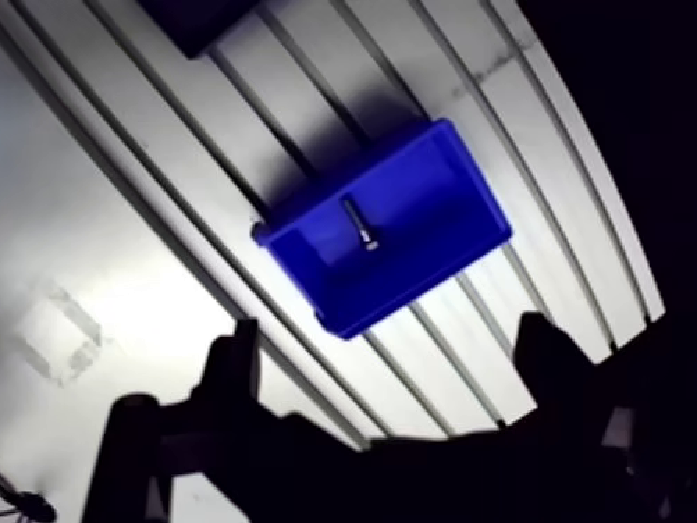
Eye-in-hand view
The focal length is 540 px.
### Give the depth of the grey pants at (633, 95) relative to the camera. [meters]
I'd need a view that shows the grey pants, and this one doesn't.

### Find the distance between the spot at (548, 156) and the spot at (53, 162). [meters]
It comes to 0.42 m.

### How far is the spot at (164, 349) from me, looking through this camera in meters?
Approximately 0.46 m.

### The small silver bolt at (359, 223) to the spot at (521, 276), how far in meters?
Approximately 0.17 m.

### At which pixel can you see any bin, and how far away, in meters?
(440, 209), 0.44 m

